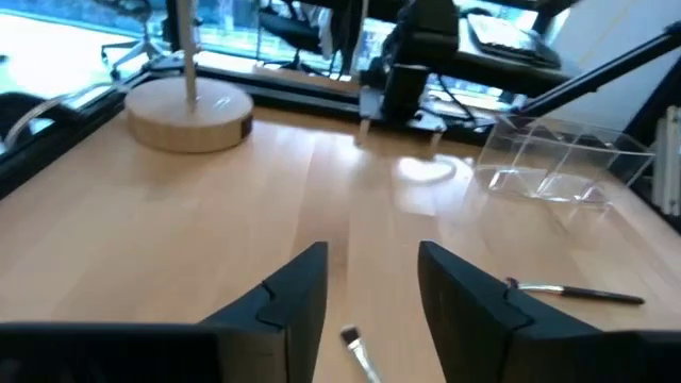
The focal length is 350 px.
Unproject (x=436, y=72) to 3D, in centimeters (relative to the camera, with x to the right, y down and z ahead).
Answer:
(13.3, -17.5, 49.3)

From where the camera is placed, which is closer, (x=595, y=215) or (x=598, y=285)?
(x=598, y=285)

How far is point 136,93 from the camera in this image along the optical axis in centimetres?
40.5

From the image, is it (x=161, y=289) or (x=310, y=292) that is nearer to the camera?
(x=310, y=292)

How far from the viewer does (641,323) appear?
0.977 feet

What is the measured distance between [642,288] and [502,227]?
0.138 meters

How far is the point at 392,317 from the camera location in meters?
0.259

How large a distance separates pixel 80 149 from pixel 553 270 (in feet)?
1.621

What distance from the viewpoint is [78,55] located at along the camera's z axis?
256.9cm

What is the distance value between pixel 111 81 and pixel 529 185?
0.564 m

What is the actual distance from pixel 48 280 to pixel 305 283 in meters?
0.256

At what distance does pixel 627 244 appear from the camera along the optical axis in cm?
39.2

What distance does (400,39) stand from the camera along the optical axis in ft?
1.486

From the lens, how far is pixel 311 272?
7.9 centimetres

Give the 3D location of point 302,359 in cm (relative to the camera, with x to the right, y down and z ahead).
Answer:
(-0.8, 3.3, 6.9)

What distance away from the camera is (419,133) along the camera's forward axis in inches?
20.12

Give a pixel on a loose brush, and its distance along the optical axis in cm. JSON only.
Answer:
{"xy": [360, 351], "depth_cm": 23.3}

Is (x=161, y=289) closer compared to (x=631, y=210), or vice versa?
(x=161, y=289)
